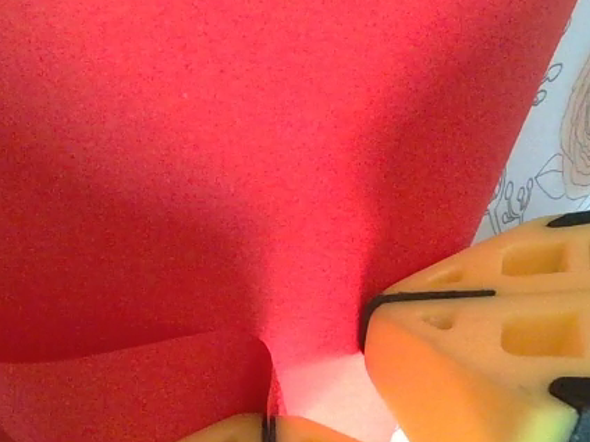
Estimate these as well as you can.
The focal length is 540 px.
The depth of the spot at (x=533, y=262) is 9.8 centimeters.
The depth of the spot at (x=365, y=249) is 9.5 centimeters.
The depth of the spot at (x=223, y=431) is 8.1 centimeters.
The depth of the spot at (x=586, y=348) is 7.3 centimeters.
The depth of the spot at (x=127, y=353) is 7.2 centimeters.
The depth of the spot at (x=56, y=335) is 6.5 centimeters.
